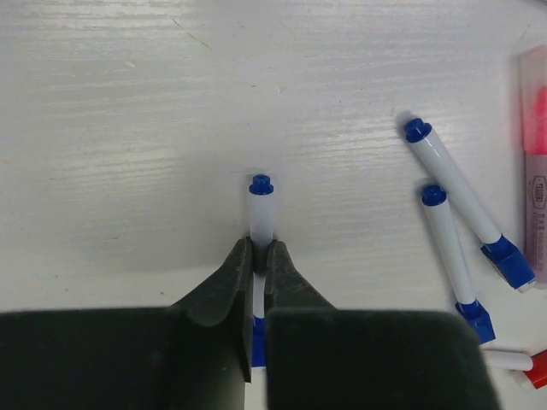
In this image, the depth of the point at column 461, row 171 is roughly 14 cm.
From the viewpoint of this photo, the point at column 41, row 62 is 11 cm away.
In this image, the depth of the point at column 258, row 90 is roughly 12 cm.
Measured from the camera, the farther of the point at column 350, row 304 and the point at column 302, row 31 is the point at column 350, row 304.
